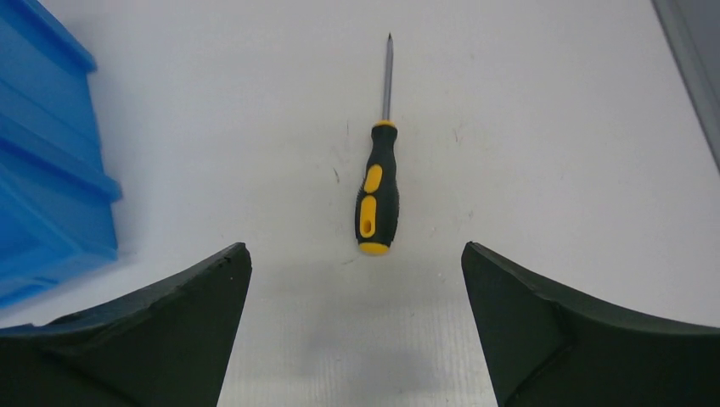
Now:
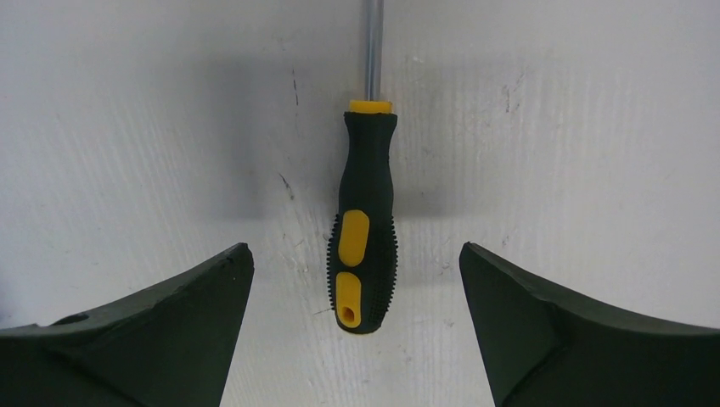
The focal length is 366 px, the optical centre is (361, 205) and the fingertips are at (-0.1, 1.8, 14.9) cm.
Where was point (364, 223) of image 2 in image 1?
[379, 171]
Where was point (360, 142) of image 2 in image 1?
[378, 137]
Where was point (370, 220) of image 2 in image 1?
[383, 171]
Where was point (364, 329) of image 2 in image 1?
[378, 239]
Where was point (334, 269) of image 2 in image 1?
[361, 197]
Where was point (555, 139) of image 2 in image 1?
[486, 156]
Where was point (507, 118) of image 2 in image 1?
[457, 144]
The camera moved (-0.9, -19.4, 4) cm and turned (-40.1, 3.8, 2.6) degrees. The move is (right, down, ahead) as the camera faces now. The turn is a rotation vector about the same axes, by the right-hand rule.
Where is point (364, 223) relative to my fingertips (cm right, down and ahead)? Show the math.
Same point in image 1: (379, 171)
Lens distortion: small
Without the rotation = (379, 171) rotated by (40.1, -3.8, -2.6) degrees = (346, -167)
Disparity in y = -167 − 223 = -390 px
Pixels from centre = -167 − 205 = -372 px
Depth = (focal length × move down − pixels from centre × move ahead) ÷ disparity = (366 × (-19.4) − (-372) × 4) ÷ (-390) = (-7100.4 − (-1488)) ÷ (-390) = -5612.4 ÷ (-390) = 14.4 cm
Right of the camera = (x − centre x) × depth ÷ focal length = (364 − 361) × 14.4 ÷ 366 = 0.1 cm
Down from the camera = (y − centre y) × depth ÷ focal length = (223 − 205) × 14.4 ÷ 366 = 0.7 cm
Offset = (right, down, depth) − fingertips = (0.1, 0.7, 14.4) − (-0.1, 1.8, 14.9) = (0.2, -1.1, -0.5) cm
Between the fingers? maybe
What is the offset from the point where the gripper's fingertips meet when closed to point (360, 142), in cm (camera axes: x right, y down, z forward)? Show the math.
Same point in image 1: (378, 137)
Lens distortion: small
Without the rotation = (378, 137) rotated by (40.1, -3.8, -2.6) degrees = (342, -241)
Disparity in y = -241 − 142 = -383 px
Pixels from centre = -241 − 205 = -446 px
Depth = (focal length × move down − pixels from centre × move ahead) ÷ disparity = (366 × (-19.4) − (-446) × 4) ÷ (-383) = (-7100.4 − (-1784)) ÷ (-383) = -5316.4 ÷ (-383) = 13.9 cm
Right of the camera = (x − centre x) × depth ÷ focal length = (360 − 361) × 13.9 ÷ 366 = 0.0 cm
Down from the camera = (y − centre y) × depth ÷ focal length = (142 − 205) × 13.9 ÷ 366 = -2.4 cm
Offset = (right, down, depth) − fingertips = (0.0, -2.4, 13.9) − (-0.1, 1.8, 14.9) = (0.1, -4.2, -1.0) cm
Between the fingers? no
